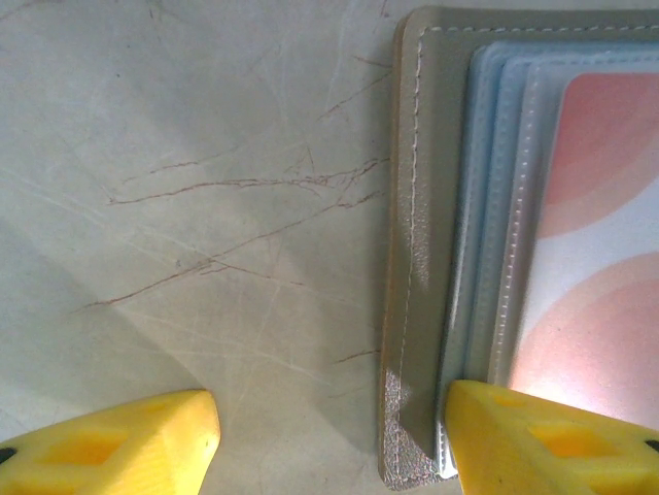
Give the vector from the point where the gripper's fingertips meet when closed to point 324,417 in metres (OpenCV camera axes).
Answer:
(-0.001, 0.004, 0.002)

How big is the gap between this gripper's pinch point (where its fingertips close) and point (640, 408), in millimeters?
81

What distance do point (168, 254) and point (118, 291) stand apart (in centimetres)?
1.3

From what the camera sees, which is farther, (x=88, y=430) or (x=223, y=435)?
(x=223, y=435)

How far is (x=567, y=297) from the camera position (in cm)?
8.8

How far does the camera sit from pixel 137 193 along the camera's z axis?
0.073 m

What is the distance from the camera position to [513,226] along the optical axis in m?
0.079

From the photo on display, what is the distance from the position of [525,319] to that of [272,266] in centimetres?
5.6

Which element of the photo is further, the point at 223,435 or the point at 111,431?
the point at 223,435

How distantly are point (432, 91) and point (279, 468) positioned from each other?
91 mm

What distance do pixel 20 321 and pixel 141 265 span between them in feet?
0.087

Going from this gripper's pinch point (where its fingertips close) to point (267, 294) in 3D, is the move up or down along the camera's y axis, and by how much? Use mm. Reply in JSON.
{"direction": "up", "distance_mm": 26}

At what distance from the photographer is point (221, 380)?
8.8 centimetres

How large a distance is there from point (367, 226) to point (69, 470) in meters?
0.062

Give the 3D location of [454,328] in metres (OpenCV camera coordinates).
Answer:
(0.028, 0.017, 0.086)

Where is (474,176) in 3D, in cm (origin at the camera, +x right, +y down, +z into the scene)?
(2.8, -1.4, 7.6)

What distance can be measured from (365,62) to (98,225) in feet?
0.184

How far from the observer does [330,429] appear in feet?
0.314

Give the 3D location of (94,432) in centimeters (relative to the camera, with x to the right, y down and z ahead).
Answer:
(-4.0, 3.2, 7.0)

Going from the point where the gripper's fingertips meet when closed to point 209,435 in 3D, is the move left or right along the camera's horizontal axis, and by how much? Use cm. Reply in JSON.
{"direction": "left", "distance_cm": 2.7}

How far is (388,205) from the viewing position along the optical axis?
0.260 ft

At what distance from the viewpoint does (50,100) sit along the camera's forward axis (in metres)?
0.066

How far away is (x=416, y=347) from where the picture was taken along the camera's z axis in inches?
3.49

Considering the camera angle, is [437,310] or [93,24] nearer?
[93,24]

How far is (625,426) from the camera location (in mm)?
67
